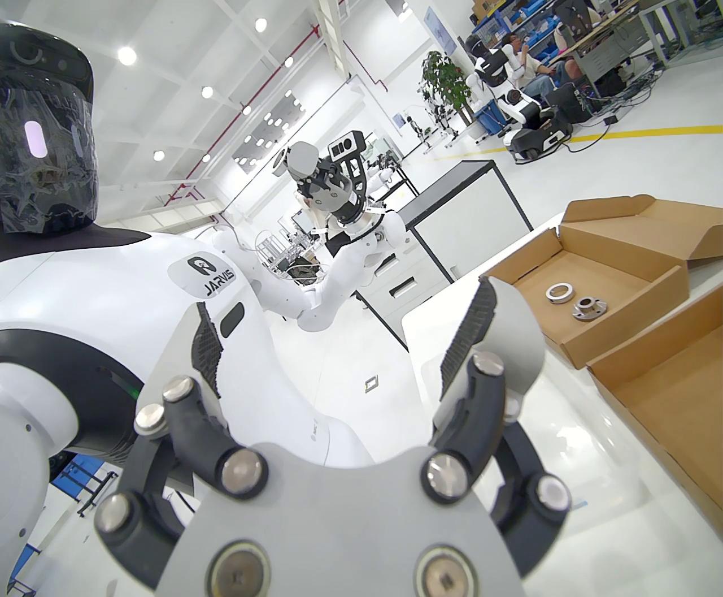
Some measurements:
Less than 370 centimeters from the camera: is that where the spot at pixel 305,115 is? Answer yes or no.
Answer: No
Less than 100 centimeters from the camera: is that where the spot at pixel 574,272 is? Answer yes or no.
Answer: Yes
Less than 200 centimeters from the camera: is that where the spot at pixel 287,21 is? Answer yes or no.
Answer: No
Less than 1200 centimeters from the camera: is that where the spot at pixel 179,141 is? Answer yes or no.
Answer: Yes
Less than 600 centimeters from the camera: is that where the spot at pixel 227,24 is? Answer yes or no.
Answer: Yes
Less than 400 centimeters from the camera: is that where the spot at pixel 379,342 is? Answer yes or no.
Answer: Yes
